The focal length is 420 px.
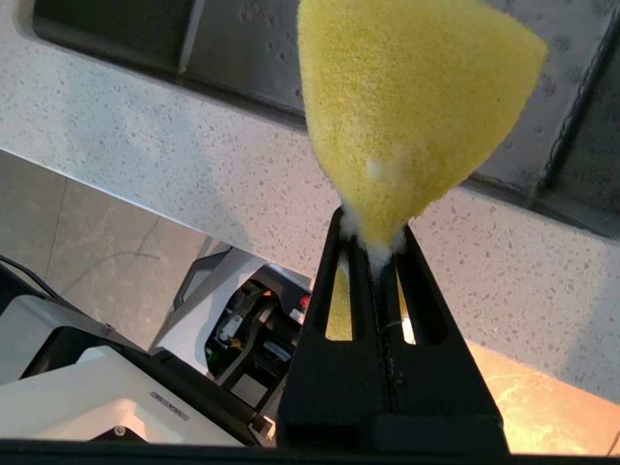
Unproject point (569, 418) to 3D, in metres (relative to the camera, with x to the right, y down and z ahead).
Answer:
(0.718, 0.515, 1.097)

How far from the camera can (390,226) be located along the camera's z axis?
100 millimetres

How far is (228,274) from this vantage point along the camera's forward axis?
1.07 metres

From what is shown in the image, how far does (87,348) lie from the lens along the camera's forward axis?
0.41 meters

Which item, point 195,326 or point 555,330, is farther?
point 195,326

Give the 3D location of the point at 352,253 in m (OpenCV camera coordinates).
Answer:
(0.011, 0.005, 0.103)

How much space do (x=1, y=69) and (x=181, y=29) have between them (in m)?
0.22

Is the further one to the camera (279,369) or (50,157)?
(279,369)

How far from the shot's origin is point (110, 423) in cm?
34.9

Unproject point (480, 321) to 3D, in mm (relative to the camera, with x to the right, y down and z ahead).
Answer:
(122, 64, 291)

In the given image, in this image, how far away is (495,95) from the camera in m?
0.09

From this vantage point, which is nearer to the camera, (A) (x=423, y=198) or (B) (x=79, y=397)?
(A) (x=423, y=198)

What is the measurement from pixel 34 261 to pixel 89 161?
1487mm

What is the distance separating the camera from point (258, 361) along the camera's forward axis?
3.344 feet

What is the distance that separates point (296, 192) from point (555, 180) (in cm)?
31.0

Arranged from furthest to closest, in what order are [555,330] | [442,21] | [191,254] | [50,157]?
1. [191,254]
2. [50,157]
3. [555,330]
4. [442,21]

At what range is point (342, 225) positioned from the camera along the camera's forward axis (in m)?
0.11

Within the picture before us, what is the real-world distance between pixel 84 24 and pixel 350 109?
43.6 cm

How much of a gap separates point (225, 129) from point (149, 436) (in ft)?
0.88

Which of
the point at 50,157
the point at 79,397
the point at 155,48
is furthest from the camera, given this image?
the point at 155,48

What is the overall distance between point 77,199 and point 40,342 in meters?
1.27

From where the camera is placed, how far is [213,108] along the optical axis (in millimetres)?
323

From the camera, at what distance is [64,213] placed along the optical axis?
1526mm
